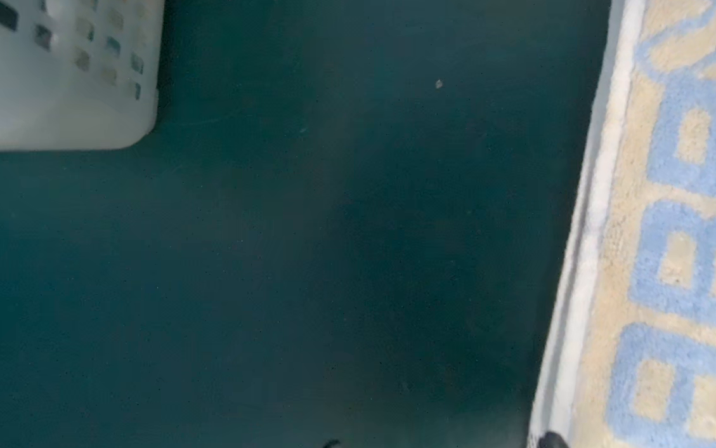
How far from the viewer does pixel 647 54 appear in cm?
13.1

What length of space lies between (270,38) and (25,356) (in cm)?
18.6

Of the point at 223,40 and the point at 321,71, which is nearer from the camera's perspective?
the point at 321,71

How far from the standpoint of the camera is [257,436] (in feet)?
0.616

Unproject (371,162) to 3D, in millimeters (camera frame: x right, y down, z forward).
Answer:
(7, -23, 176)

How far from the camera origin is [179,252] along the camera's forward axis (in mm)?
210

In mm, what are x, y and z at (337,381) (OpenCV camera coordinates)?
(-6, 58, 175)

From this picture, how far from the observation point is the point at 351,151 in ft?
0.589

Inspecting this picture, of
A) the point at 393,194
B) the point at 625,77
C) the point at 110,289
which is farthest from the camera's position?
the point at 110,289

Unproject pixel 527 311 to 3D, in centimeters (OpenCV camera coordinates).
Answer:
(6.2, 3.0, 14.8)

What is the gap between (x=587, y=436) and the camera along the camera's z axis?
137 millimetres

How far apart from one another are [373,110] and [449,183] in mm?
44

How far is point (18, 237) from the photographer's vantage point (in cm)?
24.9

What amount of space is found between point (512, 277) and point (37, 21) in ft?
0.566

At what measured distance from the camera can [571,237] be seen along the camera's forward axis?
0.465 feet

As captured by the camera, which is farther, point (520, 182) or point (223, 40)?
point (223, 40)

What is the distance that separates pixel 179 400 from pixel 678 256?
0.207 metres

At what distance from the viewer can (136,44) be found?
0.194m

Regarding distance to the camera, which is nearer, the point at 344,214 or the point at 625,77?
the point at 625,77

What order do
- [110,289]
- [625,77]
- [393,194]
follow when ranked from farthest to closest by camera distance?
[110,289], [393,194], [625,77]

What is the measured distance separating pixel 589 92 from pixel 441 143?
0.192ft

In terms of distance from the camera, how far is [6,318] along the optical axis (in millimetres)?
248

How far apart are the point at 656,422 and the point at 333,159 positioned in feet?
0.490
